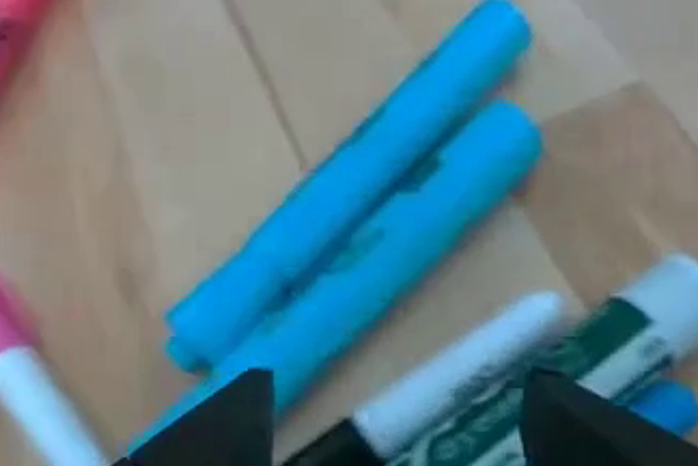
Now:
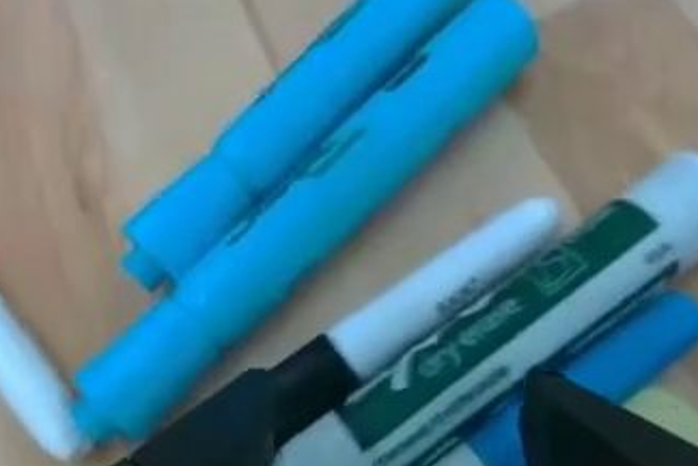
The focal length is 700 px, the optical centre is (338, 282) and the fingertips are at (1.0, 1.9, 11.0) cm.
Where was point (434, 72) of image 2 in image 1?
[448, 176]
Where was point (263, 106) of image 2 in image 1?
[292, 206]
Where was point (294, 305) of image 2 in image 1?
[321, 389]
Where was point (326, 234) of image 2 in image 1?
[351, 322]
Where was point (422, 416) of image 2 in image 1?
out of view
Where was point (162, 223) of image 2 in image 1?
[201, 312]
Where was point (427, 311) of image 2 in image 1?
[443, 397]
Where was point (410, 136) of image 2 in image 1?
[427, 233]
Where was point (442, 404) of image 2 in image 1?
out of view
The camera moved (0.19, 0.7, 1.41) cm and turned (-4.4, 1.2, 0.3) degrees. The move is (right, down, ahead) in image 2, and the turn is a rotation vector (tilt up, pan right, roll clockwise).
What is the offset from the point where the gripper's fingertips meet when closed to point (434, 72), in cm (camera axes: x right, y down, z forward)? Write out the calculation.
Match in image 1: (448, 176)
Lens distortion: small
Corrected for the turn = (448, 176) rotated by (4.4, -1.2, -0.3) degrees = (434, 120)
Parallax in y = 120 - 72 = 48 px
Pixels from centre = 120 - 282 = -162 px
Depth = (focal length * move down - pixels from centre * move ahead) / parallax = (700 * 0.7 - (-162) * 1.41) / 48 = (490 - (-228.42)) / 48 = 718.42 / 48 = 15.0 cm
Right of the camera = (x - centre x) * depth / focal length = (434 - 338) * 15.0 / 700 = 2.1 cm
Down from the camera = (y - centre y) * depth / focal length = (72 - 282) * 15.0 / 700 = -4.5 cm
From the fingertips = (right, down, depth) - fingertips = (2.1, -4.5, 15.0) - (1.0, 1.9, 11.0) = (1.1, -6.4, 4.0) cm
Would closing now pinch that exact spot? no
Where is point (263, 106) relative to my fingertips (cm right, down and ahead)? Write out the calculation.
Match in image 1: (292, 206)
Lens distortion: small
Corrected for the turn = (292, 206) rotated by (4.4, -1.2, -0.3) degrees = (276, 151)
Parallax in y = 151 - 106 = 45 px
Pixels from centre = 151 - 282 = -131 px
Depth = (focal length * move down - pixels from centre * move ahead) / parallax = (700 * 0.7 - (-131) * 1.41) / 45 = (490 - (-184.71)) / 45 = 674.71 / 45 = 15.0 cm
Right of the camera = (x - centre x) * depth / focal length = (263 - 338) * 15.0 / 700 = -1.6 cm
Down from the camera = (y - centre y) * depth / focal length = (106 - 282) * 15.0 / 700 = -3.8 cm
From the fingertips = (right, down, depth) - fingertips = (-1.6, -3.8, 15.0) - (1.0, 1.9, 11.0) = (-2.6, -5.7, 4.0) cm
Would closing now pinch that exact spot? no
